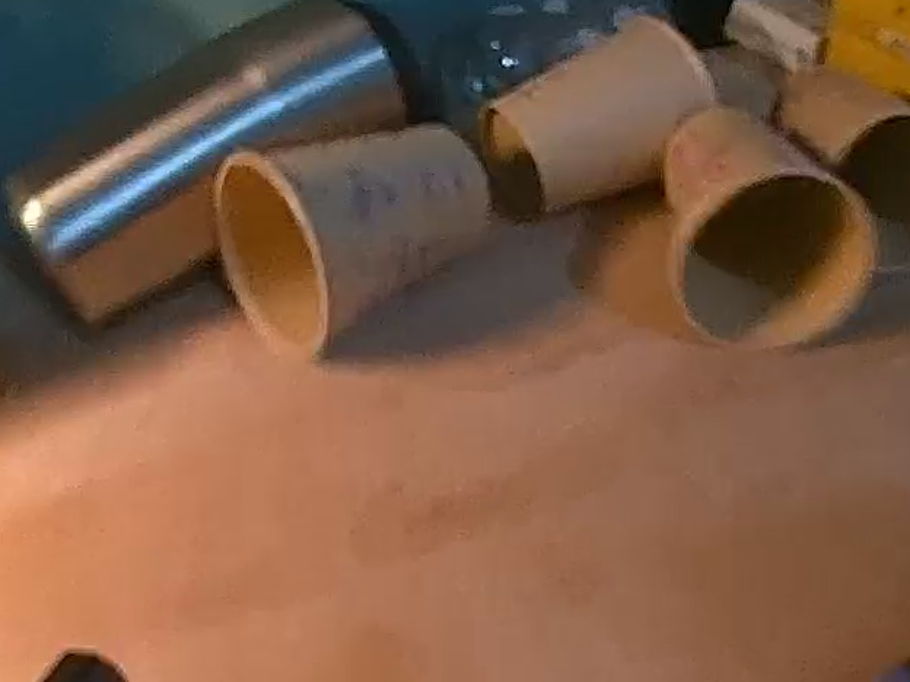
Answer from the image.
Q: After the wrist spins the camera 360 degrees about its viewing axis, where does the tan paper cup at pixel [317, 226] appear, right or left?
A: left
Q: Which side of the photo is the tan paper cup not on, left or right?
A: right
